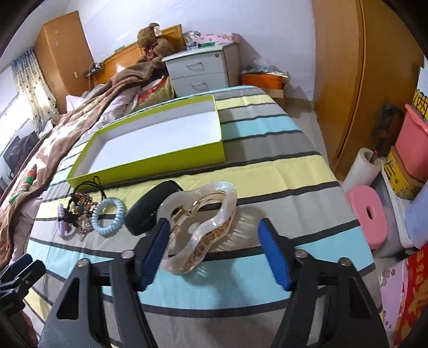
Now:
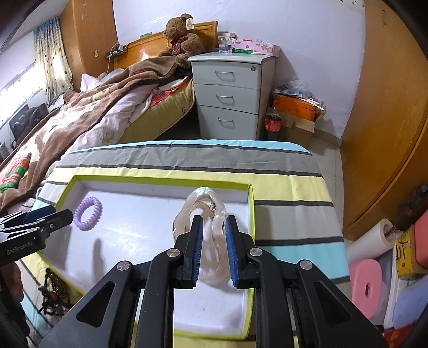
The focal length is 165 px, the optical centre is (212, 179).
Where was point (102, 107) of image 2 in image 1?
[96, 113]
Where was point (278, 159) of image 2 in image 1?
[234, 93]
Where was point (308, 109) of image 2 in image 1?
[274, 80]
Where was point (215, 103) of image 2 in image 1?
[192, 91]
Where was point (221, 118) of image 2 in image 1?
hidden
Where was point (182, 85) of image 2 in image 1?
[161, 83]
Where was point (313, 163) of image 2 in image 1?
[260, 90]
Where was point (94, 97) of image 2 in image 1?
[84, 110]
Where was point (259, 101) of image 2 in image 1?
[228, 80]
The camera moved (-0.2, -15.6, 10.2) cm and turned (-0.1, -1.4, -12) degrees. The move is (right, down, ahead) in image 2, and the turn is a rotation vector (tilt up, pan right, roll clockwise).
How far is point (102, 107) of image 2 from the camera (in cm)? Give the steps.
In image 1: (96, 113)
Lens distortion: too large to triangulate
Estimated depth ~ 65.4 cm
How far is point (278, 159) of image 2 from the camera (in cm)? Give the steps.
In image 1: (234, 93)
Lens distortion: too large to triangulate
Estimated depth ~ 24.2 cm
